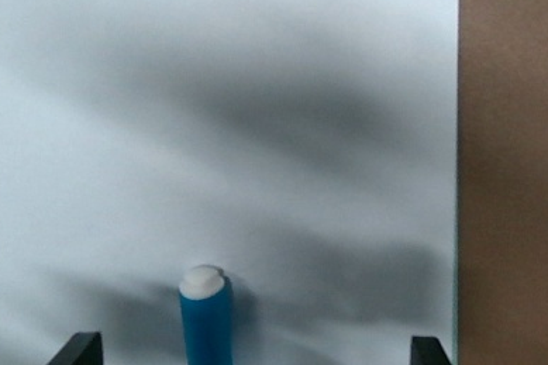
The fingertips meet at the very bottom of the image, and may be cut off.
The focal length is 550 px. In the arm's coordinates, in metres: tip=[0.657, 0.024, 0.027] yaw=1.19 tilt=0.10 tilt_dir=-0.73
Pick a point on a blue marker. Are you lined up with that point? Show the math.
Blue marker: pixel (204, 291)
Where the gripper would land: (269, 304)
Offset right in the picture ≈ -0.020 m
Offset up in the picture ≈ 0.010 m
Picture right, in the arm's axes = (cos(yaw), sin(yaw)) = (cos(1.19), sin(1.19)) = (0.372, 0.928)
Picture up, in the arm's axes = (-sin(yaw), cos(yaw)) = (-0.928, 0.372)
Move = offset right * picture right + offset up * picture up = -0.020 * (0.372, 0.928) + 0.010 * (-0.928, 0.372) = (-0.017, -0.015) m
New position = tip + move = (0.657, 0.024) + (-0.017, -0.015) = (0.640, 0.009) m
Distance to move = sqrt((-0.017)^2 + (-0.015)^2) = 0.023 m
Lined up (within 0.02 m)? 0.023 >= 0.02, so no
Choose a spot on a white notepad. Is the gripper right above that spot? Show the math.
White notepad: pixel (151, 44)
Where the gripper would land: (269, 304)
Offset right in the picture ≈ -0.035 m
Offset up in the picture ≈ 0.091 m
Picture right, in the arm's axes = (cos(yaw), sin(yaw)) = (cos(1.19), sin(1.19)) = (0.372, 0.928)
Picture up, in the arm's axes = (-sin(yaw), cos(yaw)) = (-0.928, 0.372)
Move = offset right * picture right + offset up * picture up = -0.035 * (0.372, 0.928) + 0.091 * (-0.928, 0.372) = (-0.097, 0.001) m
New position = tip + move = (0.657, 0.024) + (-0.097, 0.001) = (0.560, 0.025) m
Distance to move = sqrt((-0.097)^2 + 0.001^2) = 0.097 m
Lined up (within 0.02 m)? 0.097 >= 0.02, so no
